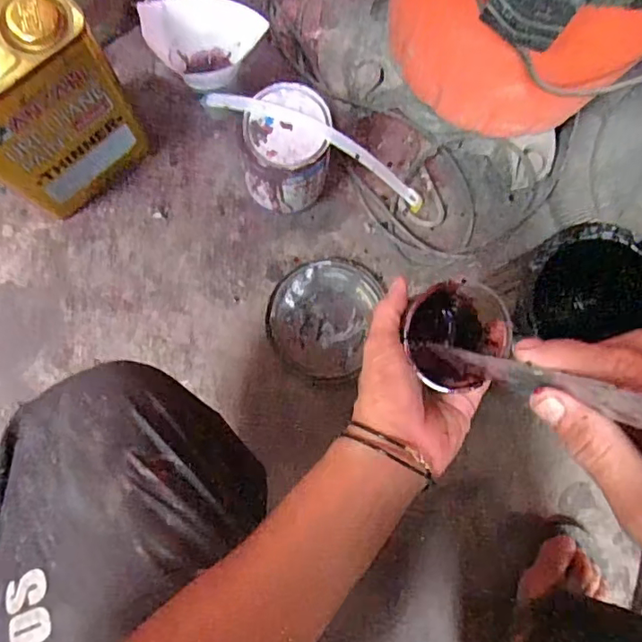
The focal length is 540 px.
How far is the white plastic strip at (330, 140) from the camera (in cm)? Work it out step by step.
Endpoints: (209, 92), (423, 200)
Real span ≈ 27.3 cm
Span in pixels = √((423 - 209)² + (200 - 92)²) = 240 px
Distance = focal length × real span / span in pixels = 540 × 27.3 / 240 = 61.4 cm
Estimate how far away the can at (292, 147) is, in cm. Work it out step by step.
Endpoints: (285, 81), (285, 214)
Real span ≈ 15.6 cm
Span in pixels = 214 - 81 = 133 px
Distance = focal length × real span / span in pixels = 540 × 15.6 / 133 = 63.3 cm
